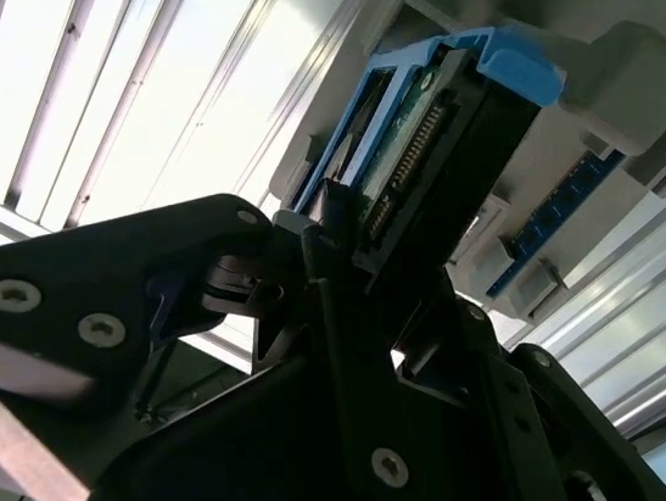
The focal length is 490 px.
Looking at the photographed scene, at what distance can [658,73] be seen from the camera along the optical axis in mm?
133

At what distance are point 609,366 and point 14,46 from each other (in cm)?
46.8

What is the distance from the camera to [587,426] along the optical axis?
100 mm

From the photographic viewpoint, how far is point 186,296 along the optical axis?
101 mm

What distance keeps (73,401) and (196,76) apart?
0.835ft

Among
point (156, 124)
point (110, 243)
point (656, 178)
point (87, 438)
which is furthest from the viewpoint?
point (156, 124)

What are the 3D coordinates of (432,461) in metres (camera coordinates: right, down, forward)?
(0.016, 0.034, 0.076)

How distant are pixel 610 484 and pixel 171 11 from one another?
28.6 cm

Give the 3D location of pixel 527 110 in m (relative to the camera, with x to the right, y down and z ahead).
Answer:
(0.041, -0.029, 0.100)

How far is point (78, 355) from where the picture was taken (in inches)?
2.50

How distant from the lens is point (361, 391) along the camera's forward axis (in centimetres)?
7.4

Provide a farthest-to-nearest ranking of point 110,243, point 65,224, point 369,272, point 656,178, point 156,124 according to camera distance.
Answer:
point 65,224
point 156,124
point 656,178
point 369,272
point 110,243

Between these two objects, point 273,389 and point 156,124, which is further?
point 156,124

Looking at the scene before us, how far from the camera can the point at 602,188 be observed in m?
0.296

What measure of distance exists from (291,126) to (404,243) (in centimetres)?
20.2

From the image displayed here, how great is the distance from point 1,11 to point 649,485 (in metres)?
0.352

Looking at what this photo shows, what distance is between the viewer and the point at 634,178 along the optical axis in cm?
28.3

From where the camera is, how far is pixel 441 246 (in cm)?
11.2

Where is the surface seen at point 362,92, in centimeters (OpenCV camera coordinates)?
(1.3, -6.8, 20.8)

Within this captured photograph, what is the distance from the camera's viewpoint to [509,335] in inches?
14.55

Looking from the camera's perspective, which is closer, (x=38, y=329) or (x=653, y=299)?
(x=38, y=329)

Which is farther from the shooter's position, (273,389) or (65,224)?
(65,224)
